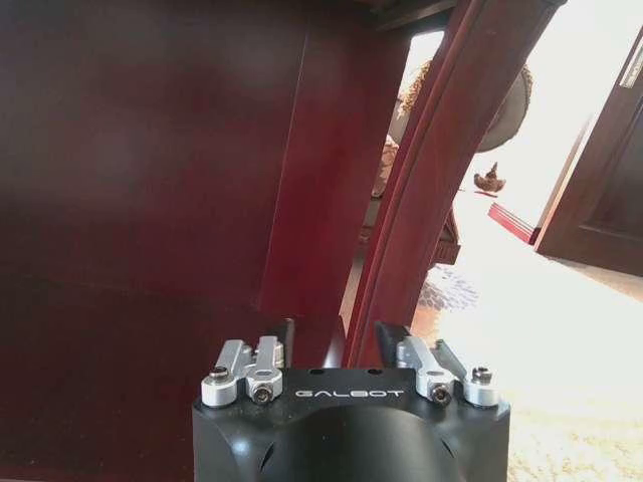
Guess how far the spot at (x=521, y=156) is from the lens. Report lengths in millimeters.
2172 mm
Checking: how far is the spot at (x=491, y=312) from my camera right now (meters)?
1.249 m
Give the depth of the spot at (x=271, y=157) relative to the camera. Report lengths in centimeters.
73.1 cm
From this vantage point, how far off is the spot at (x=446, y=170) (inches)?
15.5 in
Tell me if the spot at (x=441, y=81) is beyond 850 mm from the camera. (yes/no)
No
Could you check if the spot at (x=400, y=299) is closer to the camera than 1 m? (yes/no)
Yes
